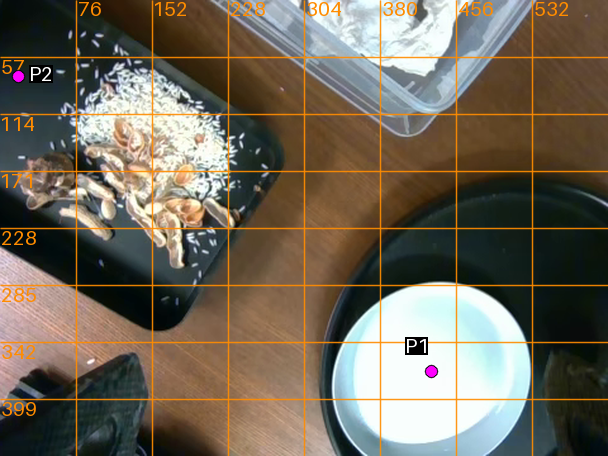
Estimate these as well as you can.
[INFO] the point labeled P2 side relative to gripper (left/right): left
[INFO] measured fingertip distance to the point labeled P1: 32.4 cm
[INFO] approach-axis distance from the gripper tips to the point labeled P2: 27.7 cm
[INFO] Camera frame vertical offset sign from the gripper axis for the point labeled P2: up
